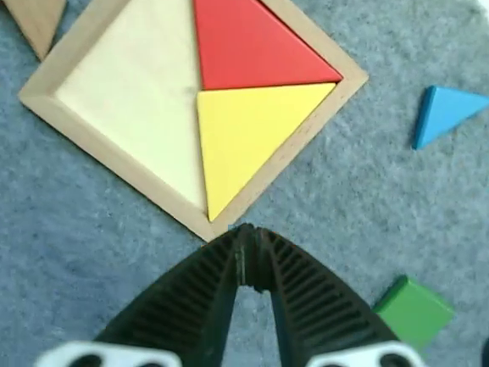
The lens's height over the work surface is 196 millimeters.
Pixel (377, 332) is 123 millimeters above the work surface.
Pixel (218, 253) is 92 millimeters above the work surface.
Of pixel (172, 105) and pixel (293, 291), pixel (293, 291) is higher.
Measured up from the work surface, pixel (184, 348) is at 127 millimeters.
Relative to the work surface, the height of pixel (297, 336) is 123 millimeters.
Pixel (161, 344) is 125 millimeters above the work surface.
